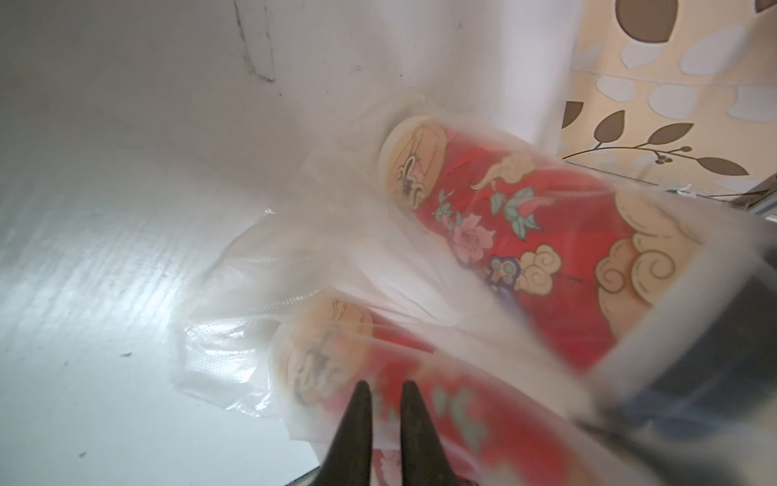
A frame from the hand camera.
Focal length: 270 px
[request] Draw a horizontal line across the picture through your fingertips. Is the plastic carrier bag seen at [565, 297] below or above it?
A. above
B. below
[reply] A
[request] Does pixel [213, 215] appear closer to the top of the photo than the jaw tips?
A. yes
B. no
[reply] A
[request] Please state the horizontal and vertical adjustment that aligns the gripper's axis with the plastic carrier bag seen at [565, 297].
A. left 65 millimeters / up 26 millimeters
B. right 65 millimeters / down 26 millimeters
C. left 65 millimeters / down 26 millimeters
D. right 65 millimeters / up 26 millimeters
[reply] D
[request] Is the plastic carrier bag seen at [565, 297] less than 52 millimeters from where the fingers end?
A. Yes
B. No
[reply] B
